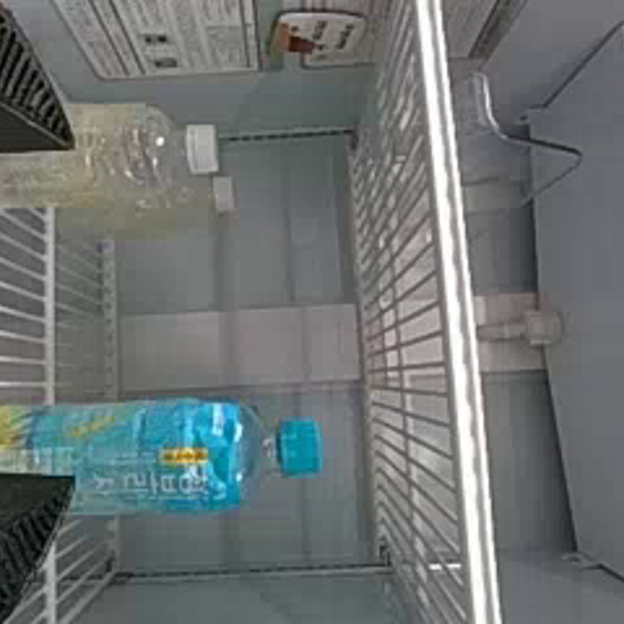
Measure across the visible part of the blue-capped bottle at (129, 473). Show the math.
Actual size ≈ 5.9 cm
Opposite edges: (128, 403), (131, 512)
Apparent size = √((131 - 128)² + (512 - 403)²) = 109 px
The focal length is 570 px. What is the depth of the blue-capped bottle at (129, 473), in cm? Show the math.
Depth = focal length × actual size / apparent size = 570 × 5.9 / 109 = 30.9 cm
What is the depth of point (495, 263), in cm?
62.8
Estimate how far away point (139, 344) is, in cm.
61.9
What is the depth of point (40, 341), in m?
0.431
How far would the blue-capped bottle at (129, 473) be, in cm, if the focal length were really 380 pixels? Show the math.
Depth = focal length × actual size / apparent size = 380 × 5.9 / 109 = 20.6 cm
